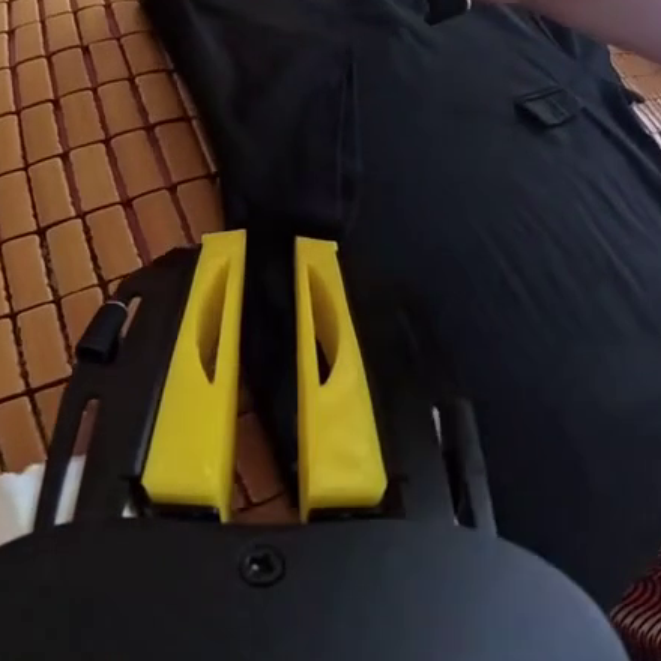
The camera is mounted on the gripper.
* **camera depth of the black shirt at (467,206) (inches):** 10.7
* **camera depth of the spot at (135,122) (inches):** 8.4
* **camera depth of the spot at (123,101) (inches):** 8.4
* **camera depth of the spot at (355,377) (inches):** 3.3
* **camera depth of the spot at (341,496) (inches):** 2.7
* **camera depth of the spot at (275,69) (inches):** 9.7
